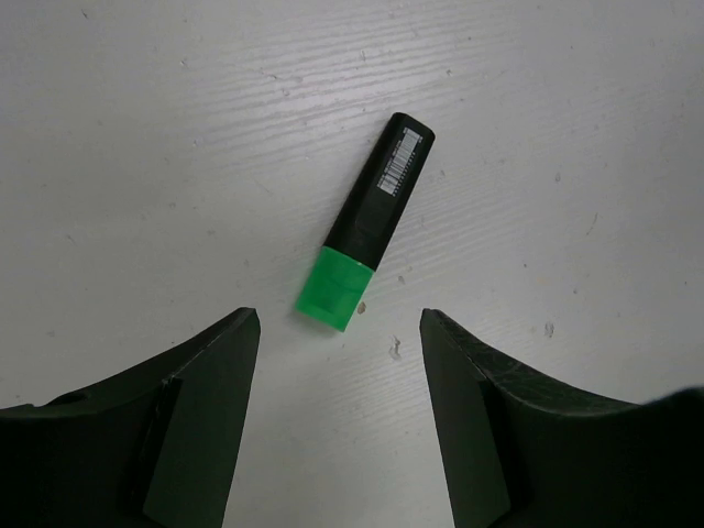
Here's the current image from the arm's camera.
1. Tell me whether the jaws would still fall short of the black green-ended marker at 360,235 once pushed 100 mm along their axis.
No
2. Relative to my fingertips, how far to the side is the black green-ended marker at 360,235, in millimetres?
Right: 8 mm
